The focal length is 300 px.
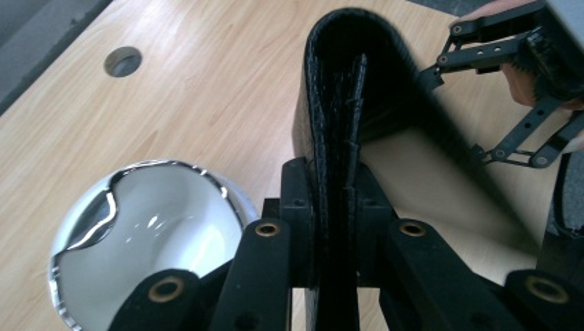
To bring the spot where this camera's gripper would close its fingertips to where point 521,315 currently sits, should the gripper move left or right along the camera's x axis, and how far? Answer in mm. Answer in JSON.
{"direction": "right", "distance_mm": 32}

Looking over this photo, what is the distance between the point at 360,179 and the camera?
0.093 meters

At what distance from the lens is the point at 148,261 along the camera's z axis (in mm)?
272

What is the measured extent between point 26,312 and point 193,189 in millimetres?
205

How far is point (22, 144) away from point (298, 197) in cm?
41.1

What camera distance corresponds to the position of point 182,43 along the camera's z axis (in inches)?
15.29

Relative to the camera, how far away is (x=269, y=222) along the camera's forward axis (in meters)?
0.076

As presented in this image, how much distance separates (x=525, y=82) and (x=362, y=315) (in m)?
0.226

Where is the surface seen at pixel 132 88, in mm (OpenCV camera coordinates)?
(-196, -94, 366)

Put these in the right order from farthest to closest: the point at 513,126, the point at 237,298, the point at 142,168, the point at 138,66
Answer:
the point at 138,66 → the point at 513,126 → the point at 142,168 → the point at 237,298

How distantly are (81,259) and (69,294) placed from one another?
2.2 centimetres

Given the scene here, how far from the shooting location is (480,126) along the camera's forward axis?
0.325 metres

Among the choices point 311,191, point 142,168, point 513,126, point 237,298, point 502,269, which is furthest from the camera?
point 513,126

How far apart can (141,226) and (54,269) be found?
0.078 metres

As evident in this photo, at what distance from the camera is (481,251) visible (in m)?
0.280

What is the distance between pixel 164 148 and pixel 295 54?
19.4cm

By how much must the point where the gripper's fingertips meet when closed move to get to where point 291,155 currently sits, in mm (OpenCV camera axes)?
(-11, -19, 213)

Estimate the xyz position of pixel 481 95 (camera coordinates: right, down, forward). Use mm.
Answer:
(215, -80, 338)

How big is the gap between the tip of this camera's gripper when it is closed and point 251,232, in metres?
0.046

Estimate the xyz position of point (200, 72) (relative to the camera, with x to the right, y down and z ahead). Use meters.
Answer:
(-0.114, -0.116, 0.371)

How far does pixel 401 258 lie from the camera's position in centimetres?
6.3

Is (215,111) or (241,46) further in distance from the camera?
(241,46)

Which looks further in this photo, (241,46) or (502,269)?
(241,46)

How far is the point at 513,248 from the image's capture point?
10.96 inches

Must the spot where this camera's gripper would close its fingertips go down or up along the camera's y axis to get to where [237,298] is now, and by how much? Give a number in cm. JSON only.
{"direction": "down", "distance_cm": 1.6}

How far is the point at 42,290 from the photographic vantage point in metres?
0.287

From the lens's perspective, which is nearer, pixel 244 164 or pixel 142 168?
pixel 142 168
